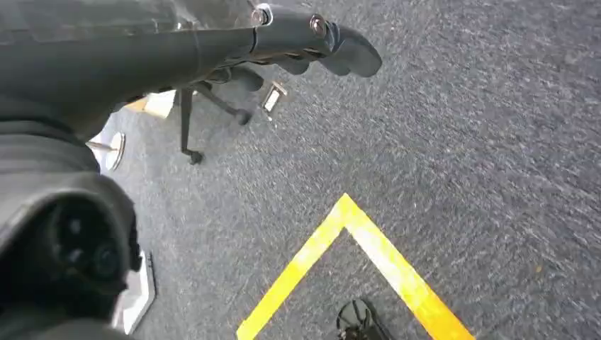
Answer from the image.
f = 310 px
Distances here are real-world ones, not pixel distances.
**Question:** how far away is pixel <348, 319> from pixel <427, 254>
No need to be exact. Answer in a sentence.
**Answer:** Pixel <348, 319> lies at a distance from pixel <427, 254> of about 20 cm.

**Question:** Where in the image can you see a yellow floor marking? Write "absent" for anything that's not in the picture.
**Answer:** <383, 260>

